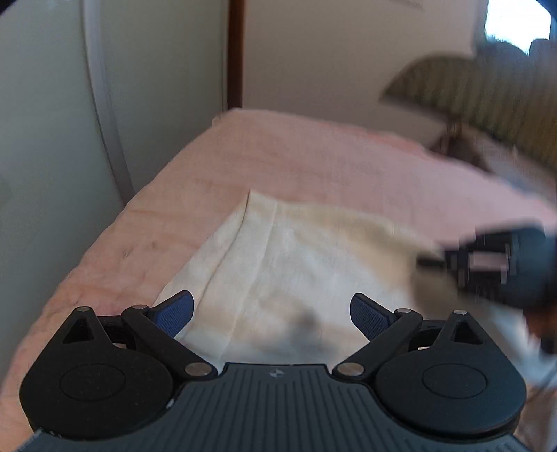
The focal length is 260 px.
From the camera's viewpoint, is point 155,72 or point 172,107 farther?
point 172,107

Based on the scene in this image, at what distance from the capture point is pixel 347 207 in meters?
0.31

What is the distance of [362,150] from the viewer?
42.0 cm

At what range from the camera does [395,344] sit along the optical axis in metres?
0.07

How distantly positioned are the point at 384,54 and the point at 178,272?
4.148ft

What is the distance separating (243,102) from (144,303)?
136.6cm

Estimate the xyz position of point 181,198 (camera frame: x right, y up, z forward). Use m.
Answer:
(-0.109, 0.039, 0.280)

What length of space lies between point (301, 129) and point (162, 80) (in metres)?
0.62

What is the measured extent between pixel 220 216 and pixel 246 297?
9.8cm

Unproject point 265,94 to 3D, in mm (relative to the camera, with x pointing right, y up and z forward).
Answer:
(-62, 741, 1251)

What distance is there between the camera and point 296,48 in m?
1.04

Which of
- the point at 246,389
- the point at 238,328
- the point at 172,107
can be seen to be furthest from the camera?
the point at 172,107

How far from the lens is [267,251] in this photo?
249 mm

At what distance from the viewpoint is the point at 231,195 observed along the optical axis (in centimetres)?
29.6

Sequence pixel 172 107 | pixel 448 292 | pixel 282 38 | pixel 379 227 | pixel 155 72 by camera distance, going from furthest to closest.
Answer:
pixel 282 38 → pixel 172 107 → pixel 155 72 → pixel 379 227 → pixel 448 292

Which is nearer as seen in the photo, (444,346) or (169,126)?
(444,346)

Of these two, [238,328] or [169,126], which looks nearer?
[238,328]

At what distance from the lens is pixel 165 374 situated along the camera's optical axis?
55mm

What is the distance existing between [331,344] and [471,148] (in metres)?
1.08

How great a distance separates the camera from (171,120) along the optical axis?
2.812ft

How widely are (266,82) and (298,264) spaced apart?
1266mm

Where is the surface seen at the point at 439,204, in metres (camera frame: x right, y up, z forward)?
(0.253, 0.045, 0.351)

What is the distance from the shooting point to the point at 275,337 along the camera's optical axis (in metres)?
0.19
